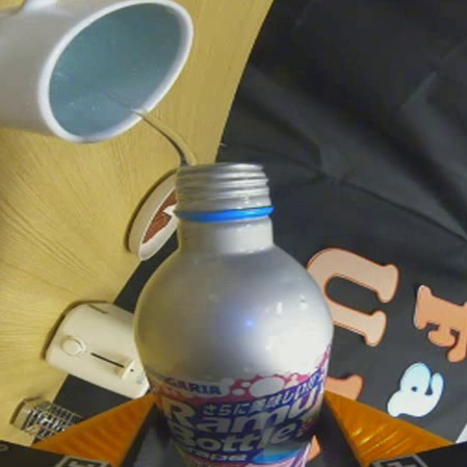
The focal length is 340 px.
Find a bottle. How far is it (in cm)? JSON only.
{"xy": [235, 330], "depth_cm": 8.9}
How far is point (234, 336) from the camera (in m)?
0.09
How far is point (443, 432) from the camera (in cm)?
85.6
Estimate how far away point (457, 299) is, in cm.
92.3
